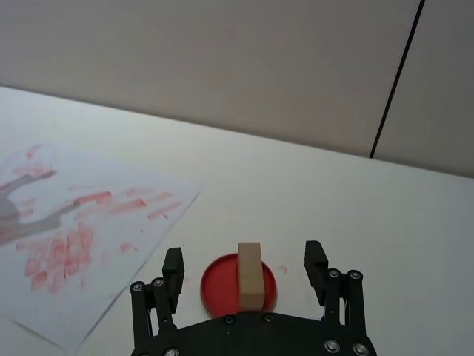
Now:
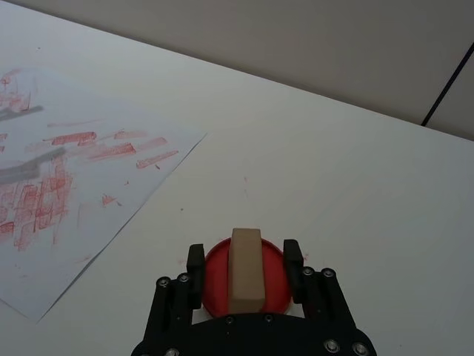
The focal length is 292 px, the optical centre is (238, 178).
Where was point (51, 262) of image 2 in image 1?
[82, 302]
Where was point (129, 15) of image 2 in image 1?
[130, 94]
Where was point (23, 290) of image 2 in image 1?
[60, 327]
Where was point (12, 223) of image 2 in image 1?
[45, 272]
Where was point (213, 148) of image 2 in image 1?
[210, 196]
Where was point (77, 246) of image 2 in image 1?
[103, 287]
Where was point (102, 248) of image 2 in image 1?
[125, 287]
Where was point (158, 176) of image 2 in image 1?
[166, 223]
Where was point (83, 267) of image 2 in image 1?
[110, 304]
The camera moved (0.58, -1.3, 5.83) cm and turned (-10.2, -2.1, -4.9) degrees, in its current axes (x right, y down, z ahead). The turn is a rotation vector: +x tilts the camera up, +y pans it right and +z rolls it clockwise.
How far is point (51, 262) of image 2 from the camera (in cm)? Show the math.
Same point in image 1: (82, 302)
Lens distortion: small
Without the rotation = (82, 302) rotated by (10.2, 2.1, 4.9) degrees = (96, 231)
Shift in x = 96 - 51 = 45 px
Pixels from centre = 96 - 238 = -142 px
Depth = (focal length * move right - pixels from centre * move ahead) / shift = (292 * 0.58 - (-142) * 5.83) / 45 = (169.36 - (-827.86)) / 45 = 997.22 / 45 = 22.2 cm
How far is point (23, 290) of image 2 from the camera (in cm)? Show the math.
Same point in image 1: (60, 327)
Lens distortion: small
Without the rotation = (60, 327) rotated by (10.2, 2.1, 4.9) degrees = (76, 251)
Shift in x = 76 - 23 = 53 px
Pixels from centre = 76 - 238 = -162 px
Depth = (focal length * move right - pixels from centre * move ahead) / shift = (292 * 0.58 - (-162) * 5.83) / 53 = (169.36 - (-944.46)) / 53 = 1113.82 / 53 = 21.0 cm
